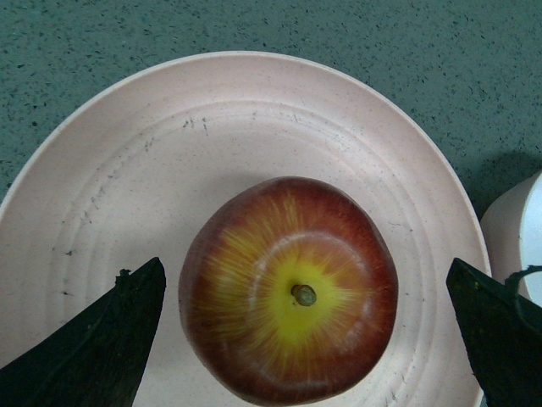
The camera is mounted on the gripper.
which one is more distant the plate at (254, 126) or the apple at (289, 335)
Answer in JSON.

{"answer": "plate"}

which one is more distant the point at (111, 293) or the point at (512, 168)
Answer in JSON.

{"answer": "point at (512, 168)"}

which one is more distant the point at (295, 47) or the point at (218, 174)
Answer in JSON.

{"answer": "point at (295, 47)"}

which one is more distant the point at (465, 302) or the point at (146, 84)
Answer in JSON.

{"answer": "point at (146, 84)"}

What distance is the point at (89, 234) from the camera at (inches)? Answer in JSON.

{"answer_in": 6.2}

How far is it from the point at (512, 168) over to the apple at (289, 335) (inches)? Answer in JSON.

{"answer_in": 8.0}

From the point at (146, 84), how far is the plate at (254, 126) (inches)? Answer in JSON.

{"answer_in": 2.2}

